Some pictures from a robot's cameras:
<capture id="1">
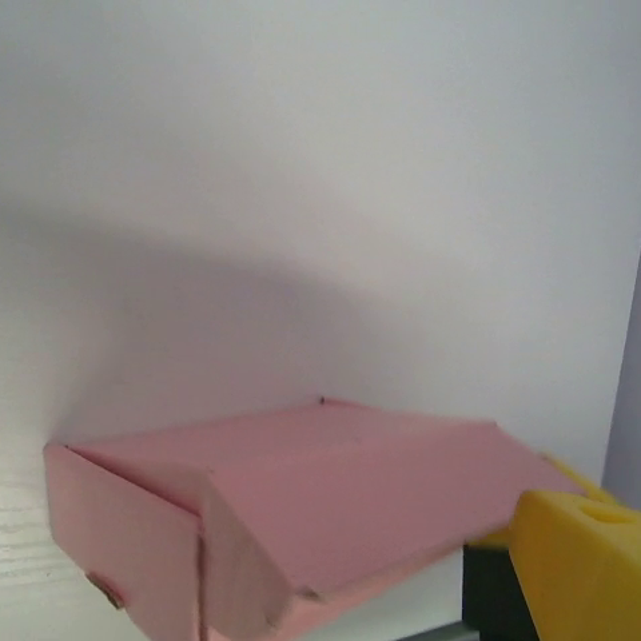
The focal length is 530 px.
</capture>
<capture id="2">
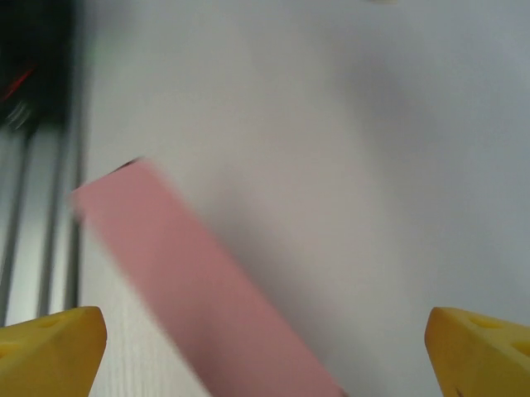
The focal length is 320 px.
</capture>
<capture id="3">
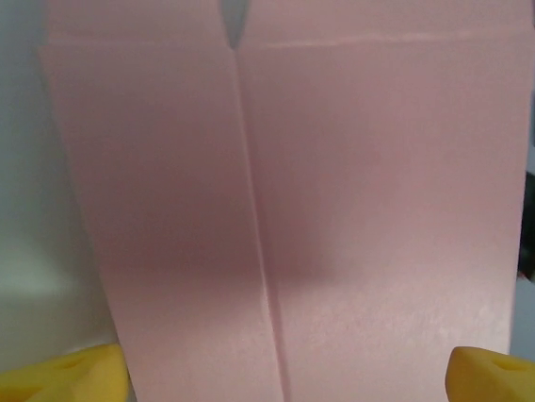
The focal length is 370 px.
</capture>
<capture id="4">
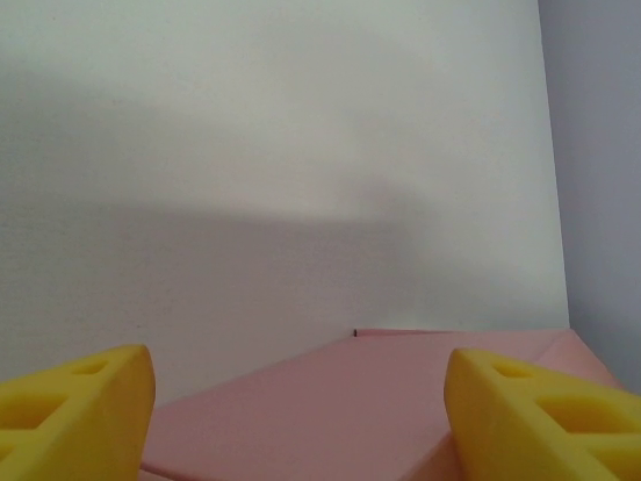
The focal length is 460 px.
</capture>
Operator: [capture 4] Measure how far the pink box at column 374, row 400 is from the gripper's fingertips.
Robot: 3.3cm
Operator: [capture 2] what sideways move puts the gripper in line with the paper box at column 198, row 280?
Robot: Left 3.0cm
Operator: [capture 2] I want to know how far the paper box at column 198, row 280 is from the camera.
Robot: 13.7cm
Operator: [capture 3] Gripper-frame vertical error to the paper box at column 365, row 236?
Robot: Up 1.8cm
